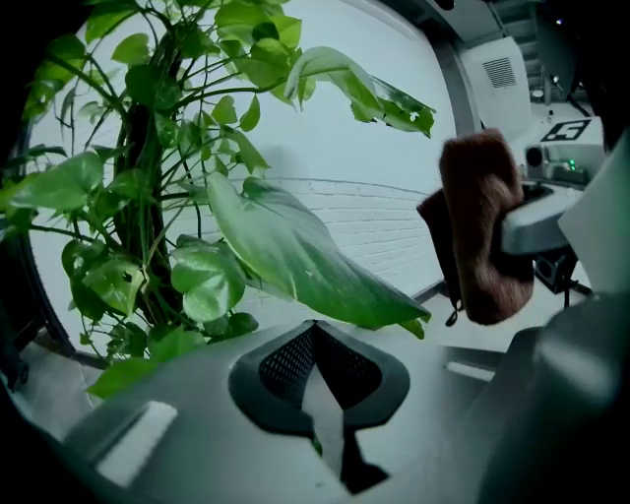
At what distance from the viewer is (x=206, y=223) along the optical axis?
0.490 metres

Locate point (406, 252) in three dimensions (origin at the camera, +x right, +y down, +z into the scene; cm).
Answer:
(64.1, 2.0, 95.0)

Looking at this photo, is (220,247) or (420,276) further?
(420,276)

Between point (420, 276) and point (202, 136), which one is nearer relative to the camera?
point (202, 136)

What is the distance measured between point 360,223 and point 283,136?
53.5 centimetres

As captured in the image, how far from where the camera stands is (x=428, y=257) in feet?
3.628

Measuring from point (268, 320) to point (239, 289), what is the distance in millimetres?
661

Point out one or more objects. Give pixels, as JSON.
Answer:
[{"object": "big leaf", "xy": [295, 256]}]

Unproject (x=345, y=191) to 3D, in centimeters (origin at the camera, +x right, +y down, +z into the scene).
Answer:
(13.9, -27.1, 65.5)

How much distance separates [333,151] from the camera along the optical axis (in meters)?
0.578

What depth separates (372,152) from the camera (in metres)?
0.644

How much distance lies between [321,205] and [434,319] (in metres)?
1.345

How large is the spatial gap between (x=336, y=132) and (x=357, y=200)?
1.087 ft

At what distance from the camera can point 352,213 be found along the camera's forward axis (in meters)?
0.703

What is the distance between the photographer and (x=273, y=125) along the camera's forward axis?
46.4 cm

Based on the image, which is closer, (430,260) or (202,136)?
(202,136)

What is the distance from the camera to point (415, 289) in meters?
1.171

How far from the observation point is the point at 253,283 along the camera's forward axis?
0.675 feet
